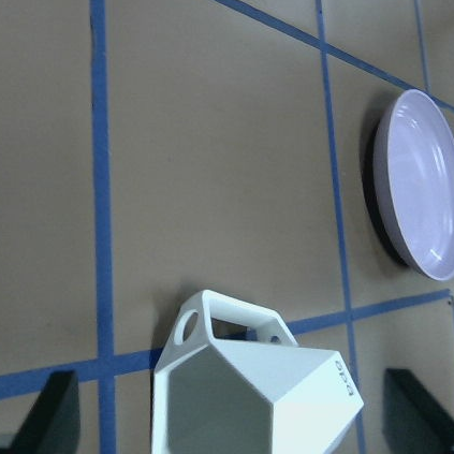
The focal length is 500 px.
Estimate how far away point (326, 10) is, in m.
0.46
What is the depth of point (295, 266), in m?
0.37
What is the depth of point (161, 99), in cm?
30.0
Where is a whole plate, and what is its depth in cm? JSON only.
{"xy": [421, 191], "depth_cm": 54.0}
